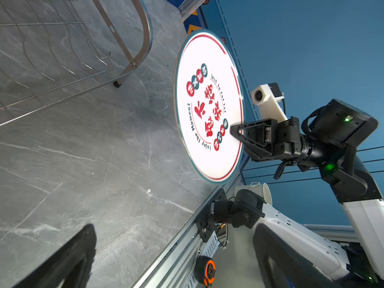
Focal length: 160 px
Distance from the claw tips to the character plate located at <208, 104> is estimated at 18.0 cm.
